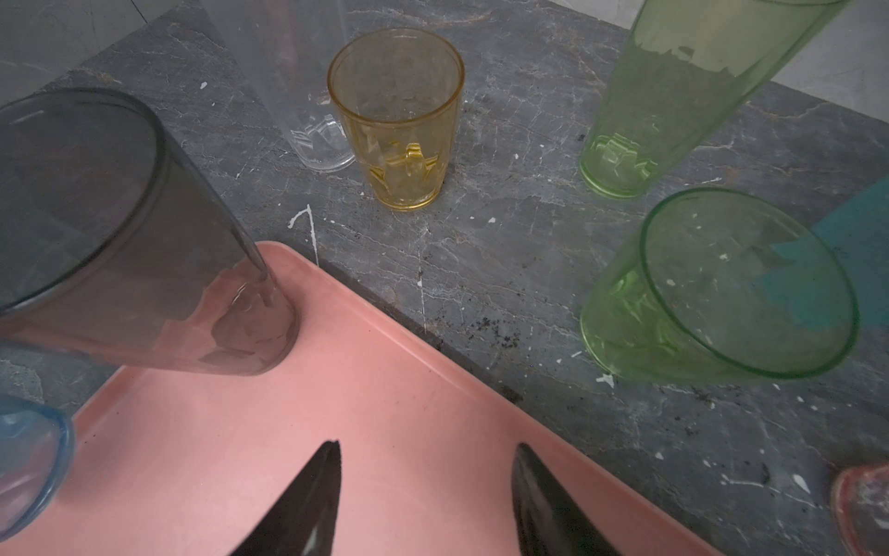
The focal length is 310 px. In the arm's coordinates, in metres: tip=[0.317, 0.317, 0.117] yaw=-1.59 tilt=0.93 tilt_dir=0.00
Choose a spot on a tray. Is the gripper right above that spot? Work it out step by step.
Tray: at (192, 446)
Going straight down, the gripper lands at: (424, 448)
Error right in the picture ~ -0.142 m
Error up in the picture ~ 0.002 m
Picture right, in the arm's axes = (cos(yaw), sin(yaw)) = (cos(-1.59), sin(-1.59)) = (-0.019, -1.000)
Picture up, in the arm's axes = (-sin(yaw), cos(yaw)) = (1.000, -0.019)
Move = error right * picture right + error up * picture up = -0.142 * (-0.019, -1.000) + 0.002 * (1.000, -0.019) = (0.005, 0.142) m
Goal = tip + move = (0.317, 0.317) + (0.005, 0.142) = (0.322, 0.459) m
Length of the move = sqrt(0.005**2 + 0.142**2) = 0.142 m
Lined up (within 0.02 m)? 0.142 >= 0.02, so no
